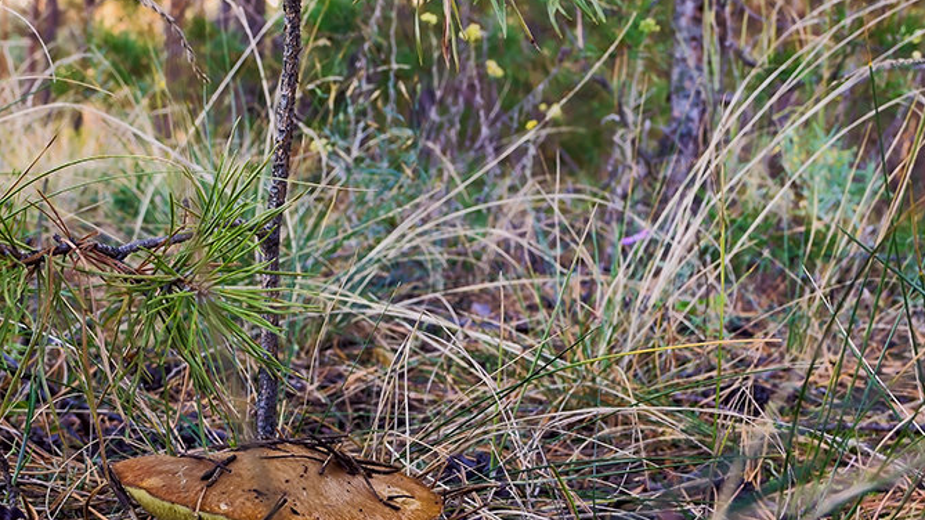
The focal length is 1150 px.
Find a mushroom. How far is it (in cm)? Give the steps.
Pixel: (284, 498)
Opposite edges: (120, 481), (438, 512)
Size in the image = √((438 - 120)² + (512 - 481)²) = 320 px
Real size ≈ 10.6 cm
Depth = focal length × real size / size in the image = 1150 × 10.6 / 320 = 38.1 cm
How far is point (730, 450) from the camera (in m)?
0.529
